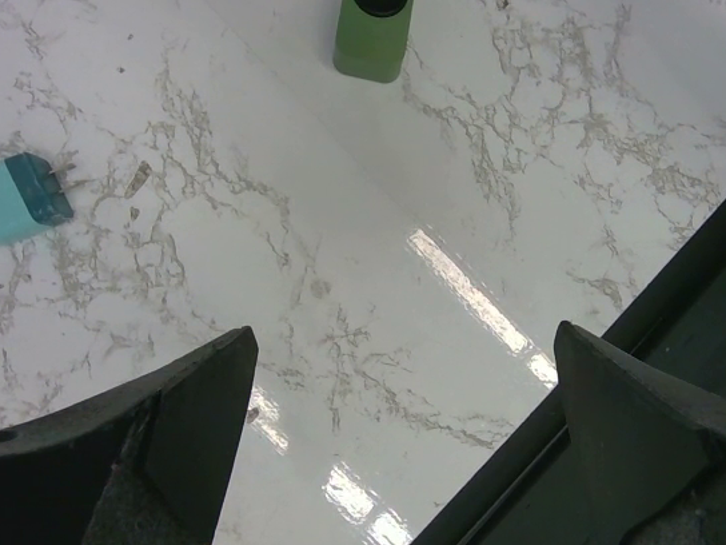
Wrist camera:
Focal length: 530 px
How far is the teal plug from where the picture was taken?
29.5 cm
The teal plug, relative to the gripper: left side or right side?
left
